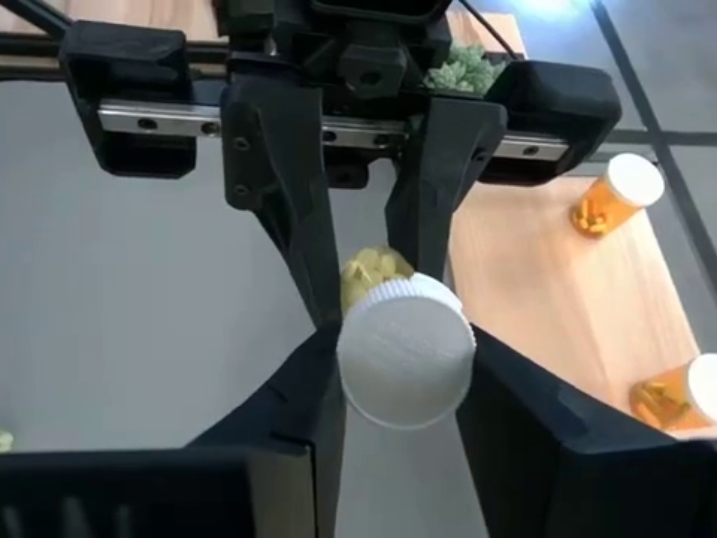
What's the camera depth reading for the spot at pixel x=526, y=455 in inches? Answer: Approx. 2.7 inches.
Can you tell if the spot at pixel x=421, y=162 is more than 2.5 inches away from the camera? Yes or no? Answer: Yes.
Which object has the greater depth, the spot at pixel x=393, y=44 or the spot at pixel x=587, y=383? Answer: The spot at pixel x=587, y=383.
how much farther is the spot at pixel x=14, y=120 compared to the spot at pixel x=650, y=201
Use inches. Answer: Approx. 8.1 inches.
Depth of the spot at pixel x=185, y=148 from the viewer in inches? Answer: Approx. 7.4 inches.
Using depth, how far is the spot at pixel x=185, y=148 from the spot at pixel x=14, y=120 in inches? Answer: Approx. 20.5 inches.
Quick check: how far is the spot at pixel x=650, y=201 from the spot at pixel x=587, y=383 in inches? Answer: Approx. 5.7 inches.
